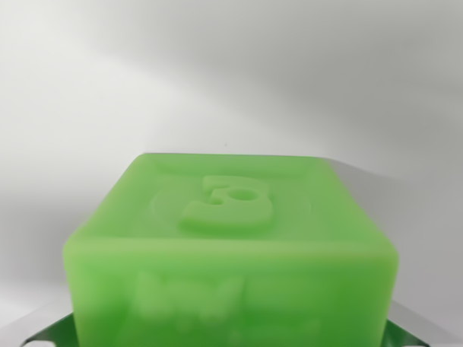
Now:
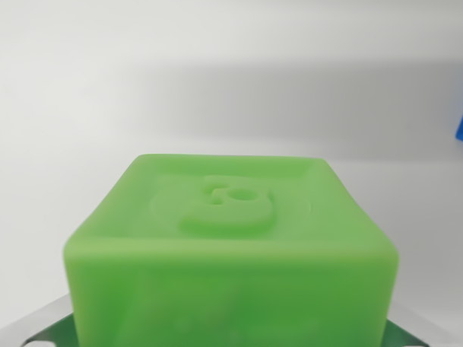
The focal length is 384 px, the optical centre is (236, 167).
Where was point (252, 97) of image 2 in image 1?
out of view
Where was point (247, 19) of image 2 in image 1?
out of view
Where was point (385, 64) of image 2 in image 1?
out of view
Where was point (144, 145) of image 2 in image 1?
out of view
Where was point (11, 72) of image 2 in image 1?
out of view
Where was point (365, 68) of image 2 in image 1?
out of view
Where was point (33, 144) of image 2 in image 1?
out of view
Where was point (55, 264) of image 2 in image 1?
out of view
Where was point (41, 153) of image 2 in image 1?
out of view
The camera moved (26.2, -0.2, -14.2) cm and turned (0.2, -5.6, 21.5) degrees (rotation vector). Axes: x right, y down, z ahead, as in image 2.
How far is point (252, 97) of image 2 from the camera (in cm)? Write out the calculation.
Match in image 1: out of view, so can't triangulate
Estimated depth ≈ 24.2 cm
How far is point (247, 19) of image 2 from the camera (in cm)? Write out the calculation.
Match in image 1: out of view, so can't triangulate
Estimated depth ≈ 22.9 cm
